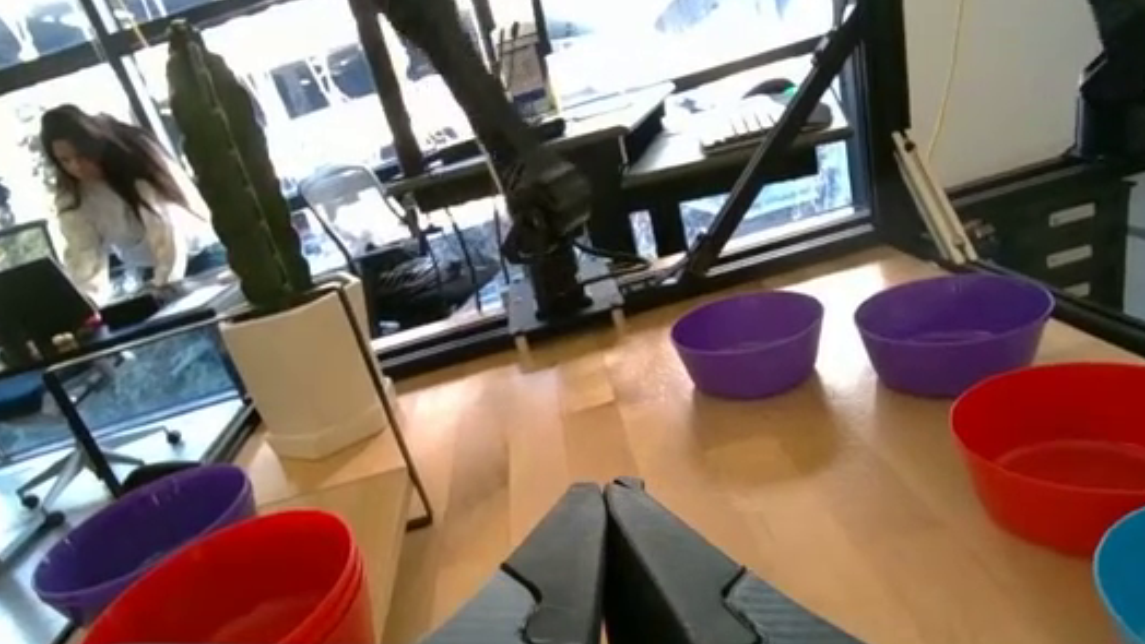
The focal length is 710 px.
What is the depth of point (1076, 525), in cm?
31.4
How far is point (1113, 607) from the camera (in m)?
0.265
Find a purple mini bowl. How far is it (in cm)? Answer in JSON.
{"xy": [757, 317], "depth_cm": 60.1}
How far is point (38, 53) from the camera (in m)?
2.765
